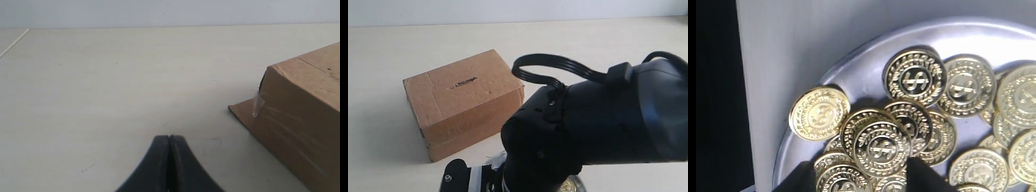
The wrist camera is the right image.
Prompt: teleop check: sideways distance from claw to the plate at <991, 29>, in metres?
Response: right 0.068 m

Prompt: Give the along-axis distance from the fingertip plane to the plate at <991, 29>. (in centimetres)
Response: 4.0 cm

